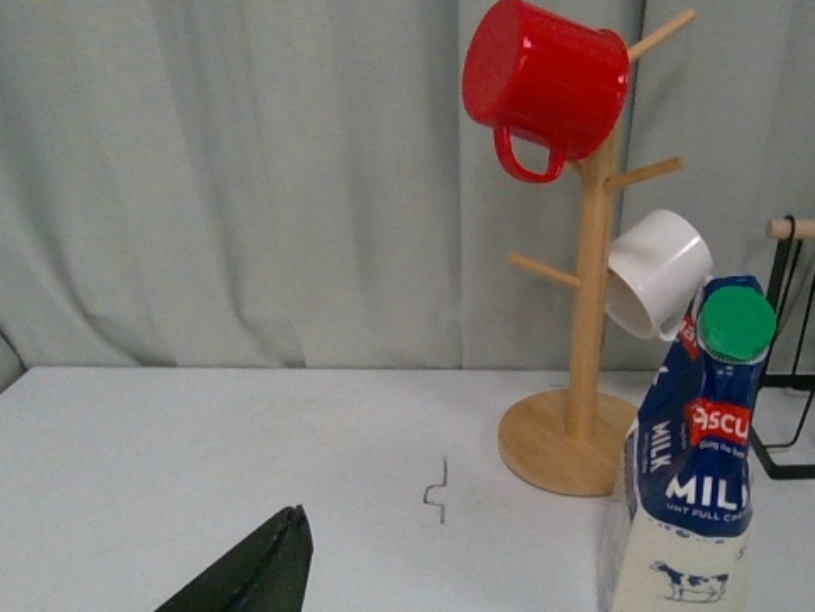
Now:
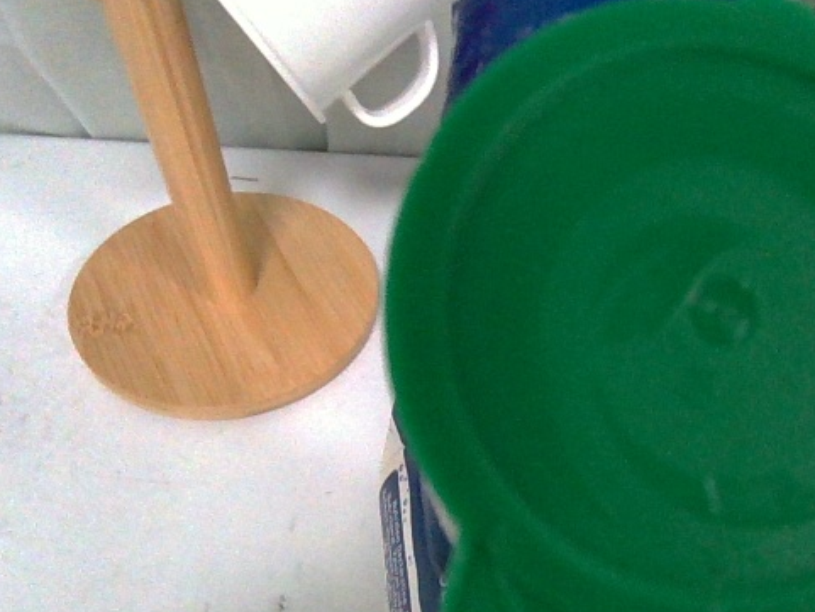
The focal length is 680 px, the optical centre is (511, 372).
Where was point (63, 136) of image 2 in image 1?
[453, 366]
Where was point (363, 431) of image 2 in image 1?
hidden
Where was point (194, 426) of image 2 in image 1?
[579, 501]
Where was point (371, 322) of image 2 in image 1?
hidden
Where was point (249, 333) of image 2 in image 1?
[599, 453]
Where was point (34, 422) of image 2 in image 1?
[496, 500]
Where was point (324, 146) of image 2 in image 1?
hidden
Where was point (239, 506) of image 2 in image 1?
hidden
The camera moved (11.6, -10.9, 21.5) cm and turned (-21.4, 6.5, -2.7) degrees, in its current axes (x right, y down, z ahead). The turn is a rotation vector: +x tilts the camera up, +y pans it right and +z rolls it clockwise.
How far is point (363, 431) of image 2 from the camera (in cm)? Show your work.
Same point in image 1: hidden, so can't triangulate
Estimated depth ≈ 26.9 cm
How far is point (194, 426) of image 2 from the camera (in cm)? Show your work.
Same point in image 1: (579, 501)
Lens distortion: small
Without the rotation = (579, 501) rotated by (21.4, -6.5, 2.7) degrees = (501, 245)
Disparity in x = 501 - 194 = 307 px
Pixels from centre = 501 - 511 = -10 px
Depth = (focal length * move right - pixels from centre * move ahead) / disparity = (680 * 11.6 - (-10) * 21.5) / 307 = (7888 - (-215)) / 307 = 8103 / 307 = 26.4 cm
